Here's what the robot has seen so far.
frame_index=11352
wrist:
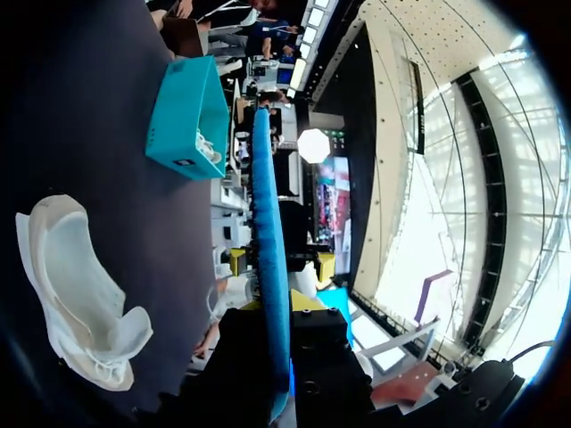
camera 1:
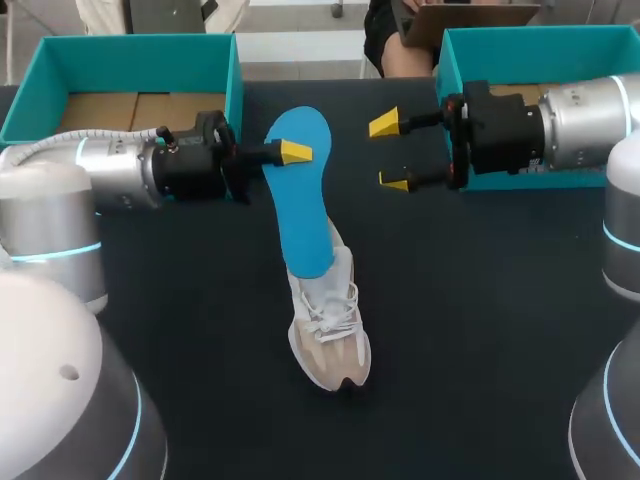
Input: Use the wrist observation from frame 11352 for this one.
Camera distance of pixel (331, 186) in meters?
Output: Roughly 6.27 m.
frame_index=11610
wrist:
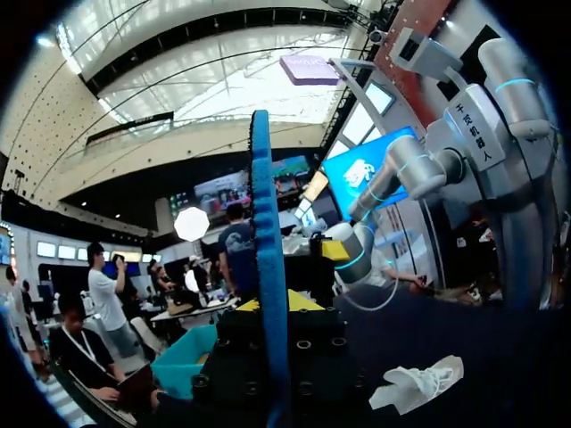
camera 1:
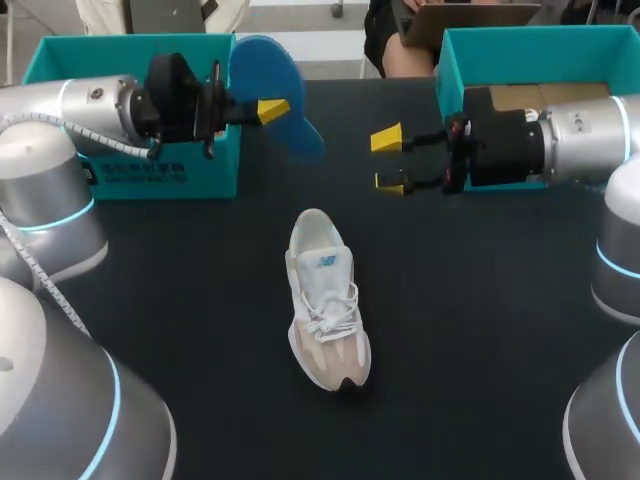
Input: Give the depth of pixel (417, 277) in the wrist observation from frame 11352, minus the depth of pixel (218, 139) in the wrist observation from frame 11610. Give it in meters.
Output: -1.05 m.
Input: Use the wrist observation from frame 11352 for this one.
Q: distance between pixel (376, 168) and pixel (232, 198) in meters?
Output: Roughly 4.06 m.
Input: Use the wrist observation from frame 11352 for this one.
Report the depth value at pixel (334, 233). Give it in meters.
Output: Roughly 6.39 m.
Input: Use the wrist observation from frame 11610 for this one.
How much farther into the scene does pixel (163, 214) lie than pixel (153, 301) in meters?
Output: Roughly 3.29 m.
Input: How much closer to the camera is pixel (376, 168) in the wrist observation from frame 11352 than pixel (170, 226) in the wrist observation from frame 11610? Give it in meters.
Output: 0.82 m.
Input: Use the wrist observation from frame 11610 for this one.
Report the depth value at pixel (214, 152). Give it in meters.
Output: Roughly 5.07 m.
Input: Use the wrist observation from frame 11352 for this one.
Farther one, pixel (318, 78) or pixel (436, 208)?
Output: Pixel (318, 78).
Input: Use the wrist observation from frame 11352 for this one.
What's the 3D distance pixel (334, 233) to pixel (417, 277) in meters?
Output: Roughly 3.25 m.
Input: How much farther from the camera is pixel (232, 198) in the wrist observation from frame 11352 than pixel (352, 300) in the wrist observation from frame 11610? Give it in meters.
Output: 2.50 m.
